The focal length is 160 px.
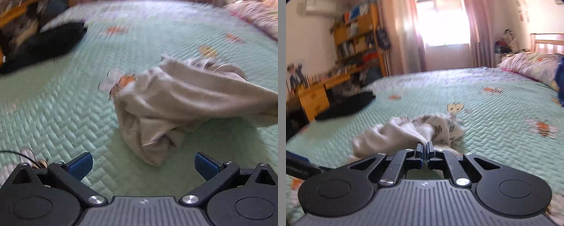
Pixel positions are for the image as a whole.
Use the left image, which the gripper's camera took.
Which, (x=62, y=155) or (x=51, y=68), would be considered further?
(x=51, y=68)

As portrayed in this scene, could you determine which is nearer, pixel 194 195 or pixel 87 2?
pixel 194 195

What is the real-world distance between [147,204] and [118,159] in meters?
0.202

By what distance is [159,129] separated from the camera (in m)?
0.234

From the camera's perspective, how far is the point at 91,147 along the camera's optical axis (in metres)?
0.269

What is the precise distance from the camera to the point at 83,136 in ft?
0.939

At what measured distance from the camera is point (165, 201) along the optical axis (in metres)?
0.062

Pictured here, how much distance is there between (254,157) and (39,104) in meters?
0.496

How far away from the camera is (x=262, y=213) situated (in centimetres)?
4.1

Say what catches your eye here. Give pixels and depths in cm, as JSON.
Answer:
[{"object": "black garment", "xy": [41, 46], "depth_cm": 46.0}, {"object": "crumpled beige garment", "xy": [176, 100], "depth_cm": 21.2}, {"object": "green quilted bed", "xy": [56, 106], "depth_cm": 34.3}]

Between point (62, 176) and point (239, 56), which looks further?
point (239, 56)

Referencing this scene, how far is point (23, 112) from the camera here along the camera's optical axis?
0.331 meters

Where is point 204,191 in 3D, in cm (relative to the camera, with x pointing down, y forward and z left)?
(3.8, 6.7, -3.2)

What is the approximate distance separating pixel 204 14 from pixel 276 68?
710 millimetres

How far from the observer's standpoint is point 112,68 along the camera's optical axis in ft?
1.416

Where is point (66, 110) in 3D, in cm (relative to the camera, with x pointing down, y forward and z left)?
(-0.6, 33.3, 16.2)

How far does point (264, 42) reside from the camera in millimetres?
673

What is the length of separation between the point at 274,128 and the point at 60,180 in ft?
1.396
